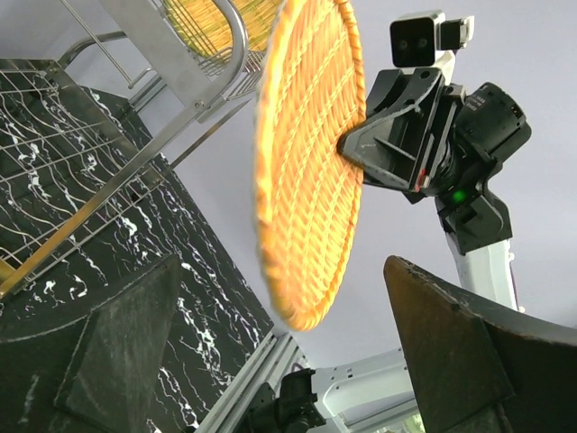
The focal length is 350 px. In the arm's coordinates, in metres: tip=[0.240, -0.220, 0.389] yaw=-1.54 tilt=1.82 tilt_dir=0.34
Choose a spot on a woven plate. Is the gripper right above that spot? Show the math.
Woven plate: pixel (311, 96)
Where the gripper would land: below the image
Error right in the image: about -0.036 m
Error up in the image: about 0.079 m
Image right, in the arm's axes = (cos(yaw), sin(yaw)) = (cos(-1.54), sin(-1.54)) = (0.031, -1.000)
Image up, in the arm's axes = (-sin(yaw), cos(yaw)) = (1.000, 0.031)
Move = error right * image right + error up * image up = -0.036 * (0.031, -1.000) + 0.079 * (1.000, 0.031) = (0.078, 0.038) m
Target = tip + move = (0.240, -0.220) + (0.078, 0.038) = (0.318, -0.182) m
Length of the move = sqrt(0.078^2 + 0.038^2) = 0.087 m
Lined up (within 0.02 m)? 0.087 >= 0.02, so no
